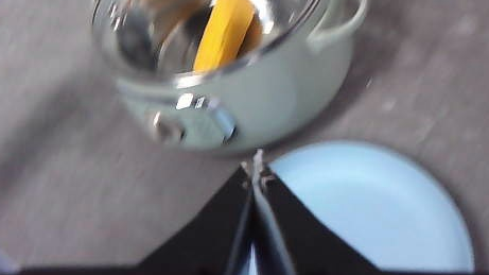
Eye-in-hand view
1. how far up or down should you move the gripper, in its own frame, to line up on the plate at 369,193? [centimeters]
16.9 centimeters down
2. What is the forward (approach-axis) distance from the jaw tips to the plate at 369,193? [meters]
0.240 meters
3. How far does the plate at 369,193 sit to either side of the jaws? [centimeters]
10.1 centimeters right
